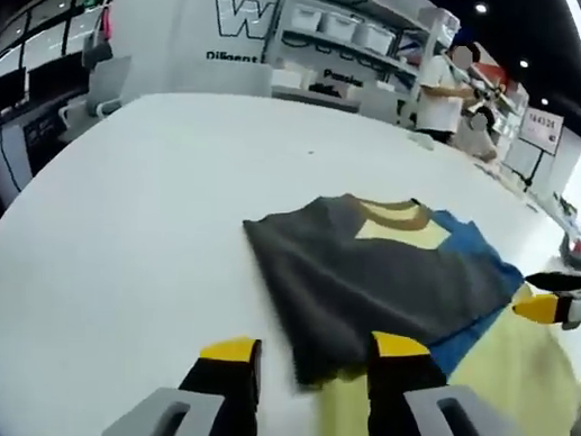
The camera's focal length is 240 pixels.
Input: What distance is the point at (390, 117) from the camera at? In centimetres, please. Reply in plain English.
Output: The estimated depth of the point at (390, 117) from the camera is 211.8 cm.
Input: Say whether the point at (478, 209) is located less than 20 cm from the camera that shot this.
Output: No
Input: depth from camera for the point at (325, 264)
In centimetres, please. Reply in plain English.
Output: The range from the camera to the point at (325, 264) is 18.8 cm.
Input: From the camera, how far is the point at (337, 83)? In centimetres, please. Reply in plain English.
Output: The point at (337, 83) has a depth from the camera of 246.7 cm.
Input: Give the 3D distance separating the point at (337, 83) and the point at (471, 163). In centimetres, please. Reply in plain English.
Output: The point at (471, 163) lies at a distance from the point at (337, 83) of about 199.3 cm.
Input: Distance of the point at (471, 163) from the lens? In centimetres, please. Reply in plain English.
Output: The z-distance from the camera to the point at (471, 163) is 100.7 cm.
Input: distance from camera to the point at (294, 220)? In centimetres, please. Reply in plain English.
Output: From the look of it, the point at (294, 220) is 23.1 cm from the camera.
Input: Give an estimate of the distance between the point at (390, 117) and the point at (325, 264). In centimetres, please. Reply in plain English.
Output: The real-world distance between the point at (390, 117) and the point at (325, 264) is approximately 241.0 cm.
